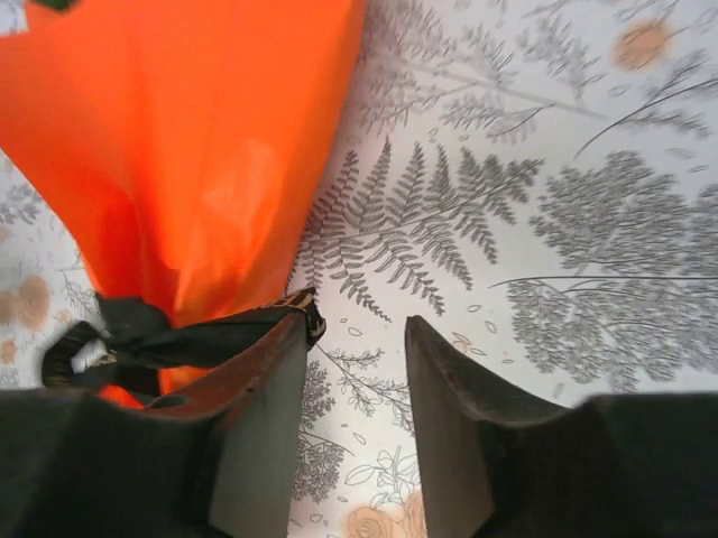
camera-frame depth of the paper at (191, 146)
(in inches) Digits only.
8.7

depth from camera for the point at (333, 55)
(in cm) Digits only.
19.6

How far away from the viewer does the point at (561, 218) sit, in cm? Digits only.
20.8

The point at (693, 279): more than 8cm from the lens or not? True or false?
true

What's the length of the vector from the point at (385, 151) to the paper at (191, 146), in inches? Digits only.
4.0

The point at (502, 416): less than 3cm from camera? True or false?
false

